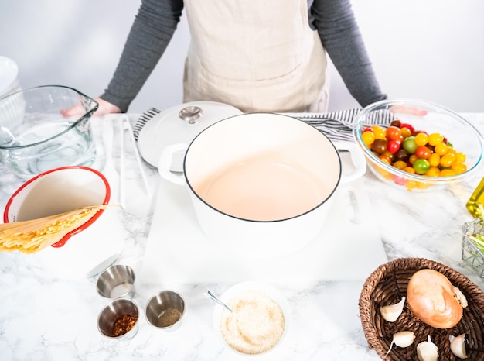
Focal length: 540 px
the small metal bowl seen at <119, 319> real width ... 0.06m
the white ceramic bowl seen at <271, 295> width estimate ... 0.12m
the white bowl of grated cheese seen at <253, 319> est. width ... 0.11m
